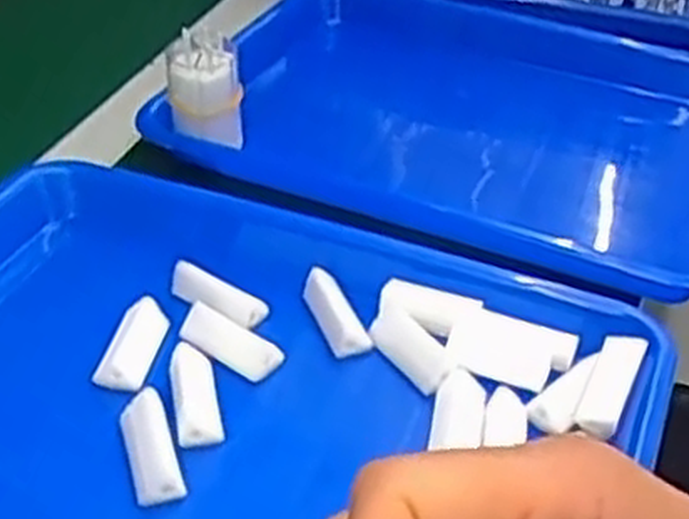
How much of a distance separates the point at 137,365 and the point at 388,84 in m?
0.389

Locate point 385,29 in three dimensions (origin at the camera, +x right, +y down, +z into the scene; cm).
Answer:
(3.0, -16.6, 75.5)

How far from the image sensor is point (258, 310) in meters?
0.484

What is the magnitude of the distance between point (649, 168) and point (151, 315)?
31.4 centimetres

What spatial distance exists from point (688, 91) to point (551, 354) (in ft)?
0.983

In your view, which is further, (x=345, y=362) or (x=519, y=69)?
(x=519, y=69)

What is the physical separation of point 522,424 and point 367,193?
165 millimetres

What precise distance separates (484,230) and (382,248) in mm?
57

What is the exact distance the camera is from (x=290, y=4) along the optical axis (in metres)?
0.764

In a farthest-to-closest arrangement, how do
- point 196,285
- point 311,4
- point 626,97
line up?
point 311,4 → point 626,97 → point 196,285

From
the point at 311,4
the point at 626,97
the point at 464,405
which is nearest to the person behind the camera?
the point at 464,405

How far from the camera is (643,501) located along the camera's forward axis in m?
0.209

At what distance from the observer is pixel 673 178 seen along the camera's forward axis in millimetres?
624

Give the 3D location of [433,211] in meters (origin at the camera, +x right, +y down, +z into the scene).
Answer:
(0.046, -0.024, 0.532)

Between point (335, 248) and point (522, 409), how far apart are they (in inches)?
5.14

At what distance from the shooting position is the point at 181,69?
566 millimetres

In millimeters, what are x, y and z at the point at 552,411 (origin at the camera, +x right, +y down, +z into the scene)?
(86, 62, 431)

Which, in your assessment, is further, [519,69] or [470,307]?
[519,69]

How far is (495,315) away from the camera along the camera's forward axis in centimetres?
47.6

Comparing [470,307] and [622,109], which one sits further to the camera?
[622,109]

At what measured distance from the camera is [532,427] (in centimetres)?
43.4

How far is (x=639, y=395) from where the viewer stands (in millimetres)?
445

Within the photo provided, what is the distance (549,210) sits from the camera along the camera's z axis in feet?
1.957
